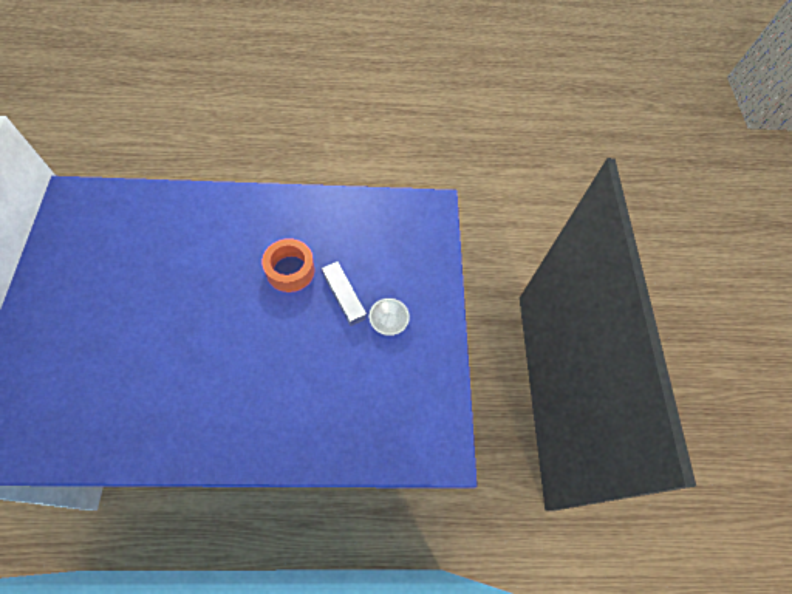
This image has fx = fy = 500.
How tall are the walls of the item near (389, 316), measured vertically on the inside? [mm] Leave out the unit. 20
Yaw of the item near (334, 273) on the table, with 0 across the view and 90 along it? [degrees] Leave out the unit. 62
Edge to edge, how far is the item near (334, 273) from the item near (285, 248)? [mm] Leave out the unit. 21
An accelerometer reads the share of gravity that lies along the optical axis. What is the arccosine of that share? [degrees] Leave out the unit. 26
